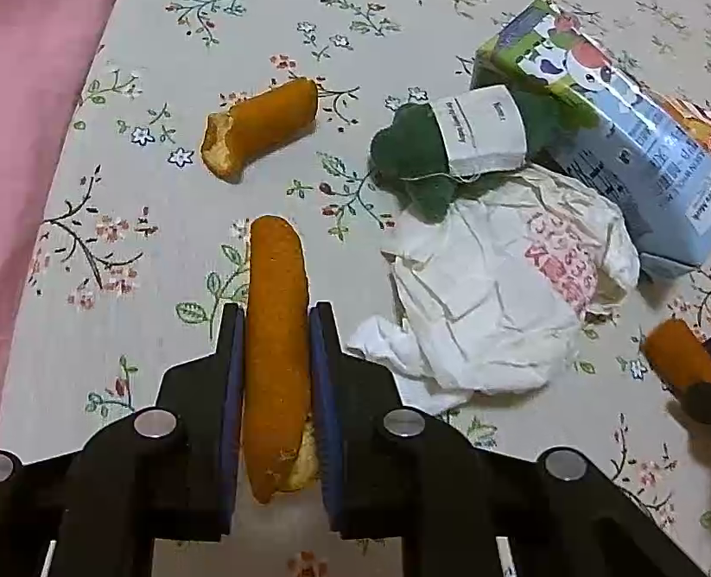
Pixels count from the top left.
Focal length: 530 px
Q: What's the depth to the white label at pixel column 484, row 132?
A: 176 mm.
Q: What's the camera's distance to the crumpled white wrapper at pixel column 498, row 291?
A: Maybe 162 mm.
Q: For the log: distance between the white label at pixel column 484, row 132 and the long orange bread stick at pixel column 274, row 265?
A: It comes to 92 mm.
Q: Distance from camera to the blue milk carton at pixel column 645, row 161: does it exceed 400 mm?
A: No.
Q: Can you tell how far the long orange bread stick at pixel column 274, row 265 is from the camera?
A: It's 131 mm away.
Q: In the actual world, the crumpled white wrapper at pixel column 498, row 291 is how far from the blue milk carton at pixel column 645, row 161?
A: I'd say 79 mm.
